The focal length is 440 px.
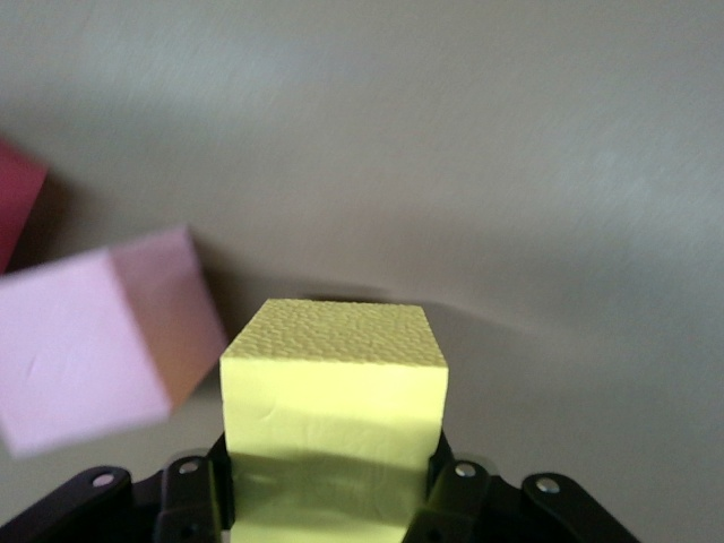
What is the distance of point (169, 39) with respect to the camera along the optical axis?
175mm

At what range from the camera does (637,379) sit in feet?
0.65

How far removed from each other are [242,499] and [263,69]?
0.509 ft

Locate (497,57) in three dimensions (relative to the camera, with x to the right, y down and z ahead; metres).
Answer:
(0.051, -0.085, 0.169)

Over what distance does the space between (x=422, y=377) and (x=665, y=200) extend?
140 millimetres

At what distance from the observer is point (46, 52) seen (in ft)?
0.59

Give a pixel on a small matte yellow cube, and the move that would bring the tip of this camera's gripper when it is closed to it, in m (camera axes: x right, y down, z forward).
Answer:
(334,413), offset (0.002, -0.027, -0.051)

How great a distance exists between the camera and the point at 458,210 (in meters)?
0.18

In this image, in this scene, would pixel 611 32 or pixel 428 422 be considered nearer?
pixel 428 422

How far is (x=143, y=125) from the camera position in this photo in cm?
18.4

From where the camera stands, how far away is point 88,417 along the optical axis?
6.07 inches

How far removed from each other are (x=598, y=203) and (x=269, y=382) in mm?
151

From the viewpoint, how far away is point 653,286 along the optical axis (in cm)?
18.8

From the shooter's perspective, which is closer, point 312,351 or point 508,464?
point 312,351

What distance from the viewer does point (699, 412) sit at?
0.661 feet

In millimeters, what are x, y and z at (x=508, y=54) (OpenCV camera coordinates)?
(55, -86, 169)

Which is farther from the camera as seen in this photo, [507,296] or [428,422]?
[507,296]

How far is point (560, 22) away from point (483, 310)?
0.12m
